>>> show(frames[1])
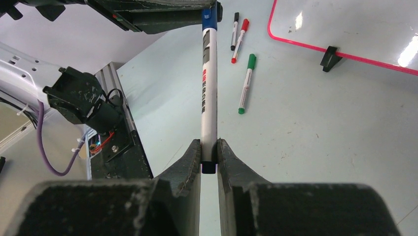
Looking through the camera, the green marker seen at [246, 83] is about 38.5 centimeters away.
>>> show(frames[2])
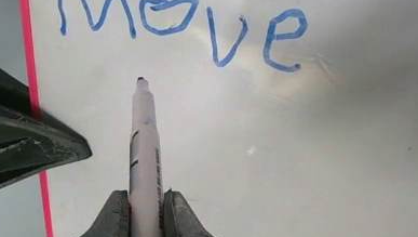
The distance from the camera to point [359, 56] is 21.5 centimeters.
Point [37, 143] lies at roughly 27.9 centimeters from the camera.
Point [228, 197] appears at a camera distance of 27.6 centimeters.
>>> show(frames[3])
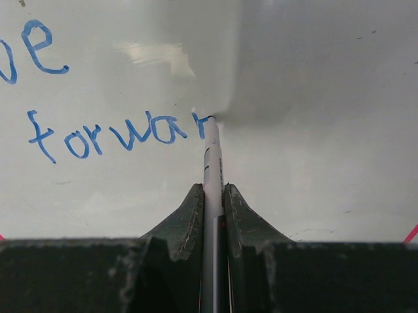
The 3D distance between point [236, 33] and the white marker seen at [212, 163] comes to 6.8 centimeters.
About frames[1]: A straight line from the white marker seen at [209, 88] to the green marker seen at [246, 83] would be 25.4 centimeters long.
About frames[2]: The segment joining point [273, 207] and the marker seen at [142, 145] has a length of 13.8 centimeters.
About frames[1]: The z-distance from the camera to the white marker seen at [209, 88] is 14.4 centimeters.
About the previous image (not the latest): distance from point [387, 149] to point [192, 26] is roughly 11.0 centimeters
